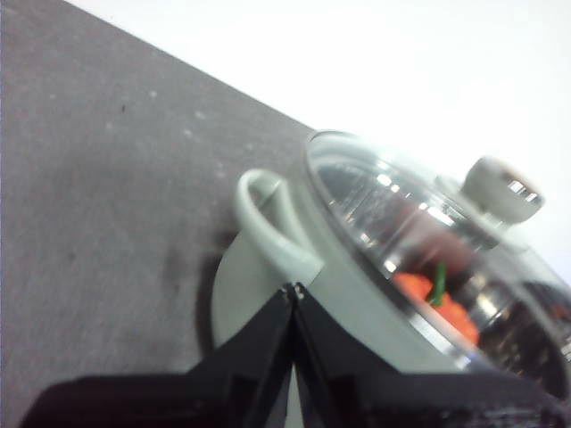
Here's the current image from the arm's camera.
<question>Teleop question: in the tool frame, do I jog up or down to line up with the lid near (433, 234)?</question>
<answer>Down.</answer>
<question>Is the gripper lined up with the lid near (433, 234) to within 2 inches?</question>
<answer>No.</answer>
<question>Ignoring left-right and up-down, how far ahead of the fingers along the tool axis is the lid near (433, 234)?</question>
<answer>7.1 inches.</answer>
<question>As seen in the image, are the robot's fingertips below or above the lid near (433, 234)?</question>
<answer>Below.</answer>
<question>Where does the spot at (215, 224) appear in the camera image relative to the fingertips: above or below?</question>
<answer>Above.</answer>
